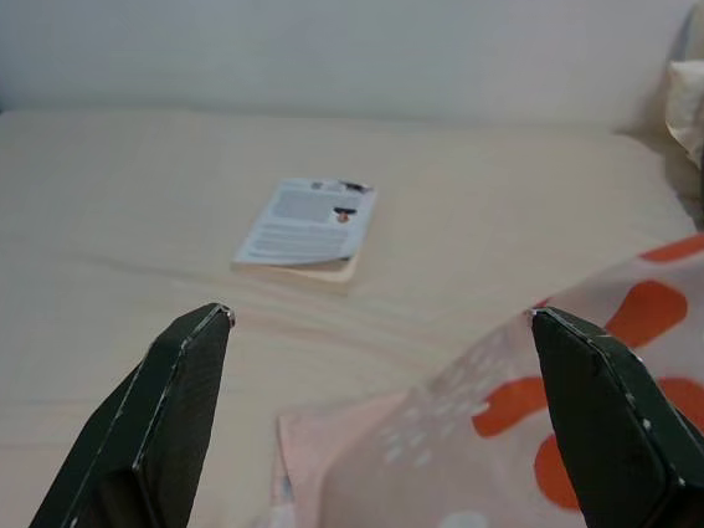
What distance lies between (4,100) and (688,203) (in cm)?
117.3

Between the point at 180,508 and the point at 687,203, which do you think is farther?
the point at 687,203

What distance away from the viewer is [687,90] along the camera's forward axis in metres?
0.780

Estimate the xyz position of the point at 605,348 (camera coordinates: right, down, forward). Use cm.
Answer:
(4.3, 1.4, 8.7)

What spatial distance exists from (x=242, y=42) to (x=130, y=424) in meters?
0.872

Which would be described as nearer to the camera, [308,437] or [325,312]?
[308,437]

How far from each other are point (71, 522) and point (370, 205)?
2.143 feet

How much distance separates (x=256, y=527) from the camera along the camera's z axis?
15.44 inches

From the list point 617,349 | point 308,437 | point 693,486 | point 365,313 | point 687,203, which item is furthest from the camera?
point 687,203

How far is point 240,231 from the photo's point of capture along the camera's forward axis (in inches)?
26.51

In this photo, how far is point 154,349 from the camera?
0.283 ft

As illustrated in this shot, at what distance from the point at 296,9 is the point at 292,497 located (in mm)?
711

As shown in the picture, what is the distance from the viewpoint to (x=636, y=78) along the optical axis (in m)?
0.839

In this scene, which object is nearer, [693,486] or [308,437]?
[693,486]

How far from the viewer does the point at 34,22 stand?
848 mm

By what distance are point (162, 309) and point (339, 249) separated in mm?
216

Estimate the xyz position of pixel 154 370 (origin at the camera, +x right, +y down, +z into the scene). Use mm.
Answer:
(-31, 17, 81)

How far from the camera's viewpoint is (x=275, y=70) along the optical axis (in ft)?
2.832

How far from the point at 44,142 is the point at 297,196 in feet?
1.538

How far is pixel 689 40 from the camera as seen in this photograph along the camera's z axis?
31.36 inches

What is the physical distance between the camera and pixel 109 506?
66mm

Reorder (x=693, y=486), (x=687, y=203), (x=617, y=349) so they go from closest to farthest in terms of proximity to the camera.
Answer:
(x=693, y=486), (x=617, y=349), (x=687, y=203)

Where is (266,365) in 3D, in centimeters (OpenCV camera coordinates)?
(-8.5, 10.0, 50.9)
